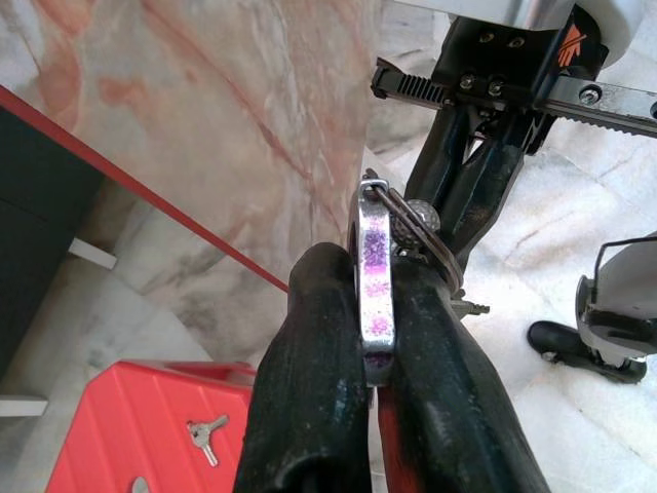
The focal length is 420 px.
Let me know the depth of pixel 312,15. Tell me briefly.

Pixel 312,15 sits 24.2 in from the camera.

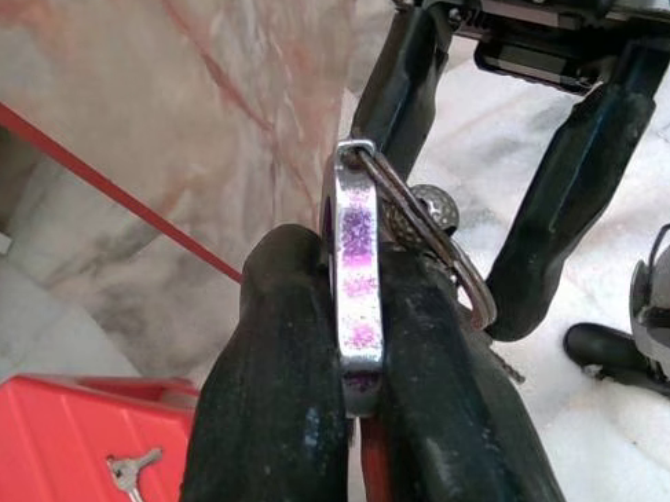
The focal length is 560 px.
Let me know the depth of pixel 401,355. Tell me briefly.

Pixel 401,355 sits 2.6 in from the camera.

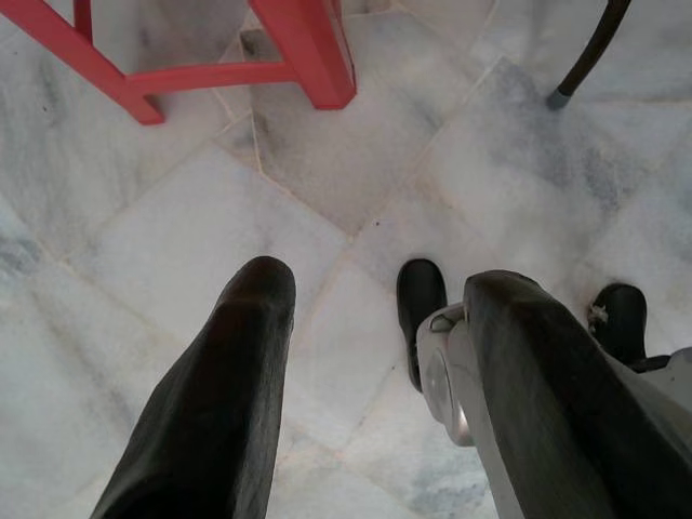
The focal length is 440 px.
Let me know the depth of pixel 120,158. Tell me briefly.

Pixel 120,158 sits 25.6 in from the camera.

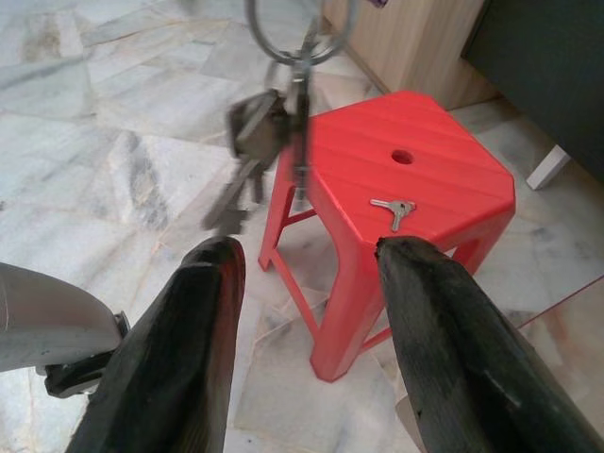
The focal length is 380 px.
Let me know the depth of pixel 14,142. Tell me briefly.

Pixel 14,142 sits 42.3 in from the camera.

